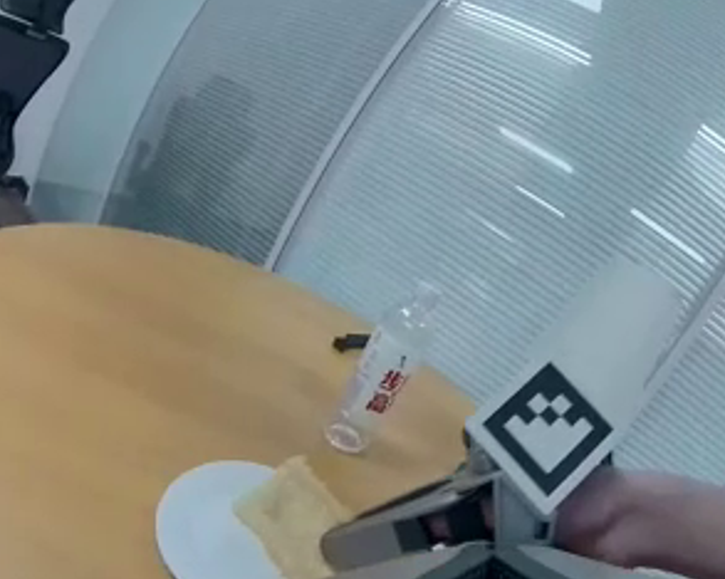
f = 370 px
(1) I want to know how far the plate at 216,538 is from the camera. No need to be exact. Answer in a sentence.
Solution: That's 26 cm.
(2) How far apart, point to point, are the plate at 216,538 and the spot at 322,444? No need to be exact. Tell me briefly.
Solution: Close to 20 cm.
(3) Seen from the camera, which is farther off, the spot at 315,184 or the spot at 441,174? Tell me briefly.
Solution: Probably the spot at 315,184.
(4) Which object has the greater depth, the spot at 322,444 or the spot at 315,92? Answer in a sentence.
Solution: The spot at 315,92 lies farther out.
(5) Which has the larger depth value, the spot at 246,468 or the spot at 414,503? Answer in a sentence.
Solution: The spot at 246,468, it's more distant.
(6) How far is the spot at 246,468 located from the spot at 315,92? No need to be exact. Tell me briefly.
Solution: About 118 cm, straight-line.
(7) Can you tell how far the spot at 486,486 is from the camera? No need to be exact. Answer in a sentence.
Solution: The camera is 17 cm from the spot at 486,486.
